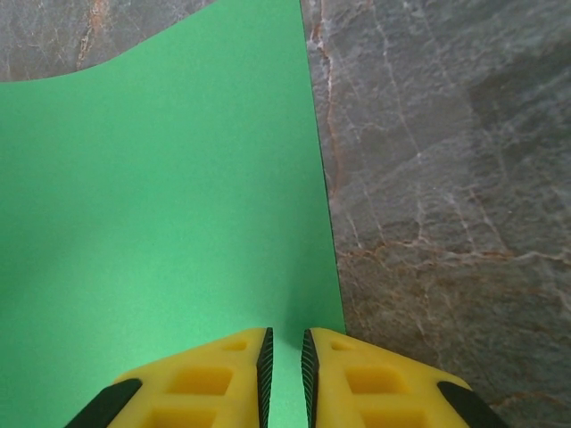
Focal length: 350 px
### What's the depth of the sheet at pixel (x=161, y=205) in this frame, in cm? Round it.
11 cm

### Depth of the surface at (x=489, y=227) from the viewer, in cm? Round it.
6 cm

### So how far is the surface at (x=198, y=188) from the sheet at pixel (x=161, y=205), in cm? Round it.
2 cm

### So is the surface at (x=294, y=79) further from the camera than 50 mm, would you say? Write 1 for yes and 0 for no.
1

